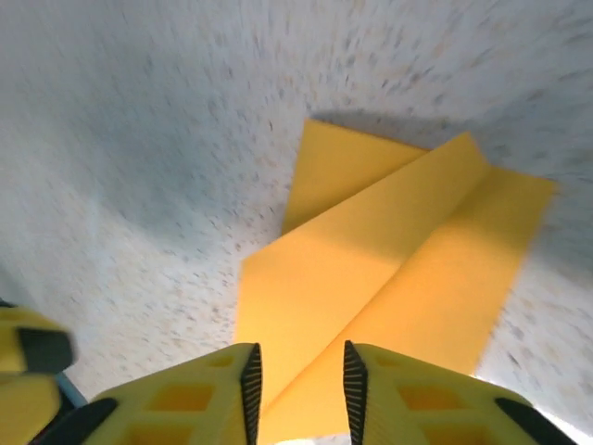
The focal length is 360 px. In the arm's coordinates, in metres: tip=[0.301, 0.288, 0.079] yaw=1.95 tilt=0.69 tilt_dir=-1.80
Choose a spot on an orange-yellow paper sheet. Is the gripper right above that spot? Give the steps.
Orange-yellow paper sheet: pixel (398, 254)
Going straight down, the gripper lands at: (393, 298)
Error right in the image ≈ 0.009 m
Error up in the image ≈ 0.022 m
Image right, in the arm's axes = (cos(yaw), sin(yaw)) = (cos(1.95), sin(1.95)) = (-0.370, 0.929)
Image up, in the arm's axes = (-sin(yaw), cos(yaw)) = (-0.929, -0.370)
Move = error right × image right + error up × image up = 0.009 × (-0.370, 0.929) + 0.022 × (-0.929, -0.370) = (-0.024, 0.000) m
New position = tip + move = (0.301, 0.288) + (-0.024, 0.000) = (0.277, 0.288) m
Distance to move = √((-0.024)² + 0.000²) = 0.024 m
Lined up (within 0.02 m)? 0.024 ≥ 0.02, so no
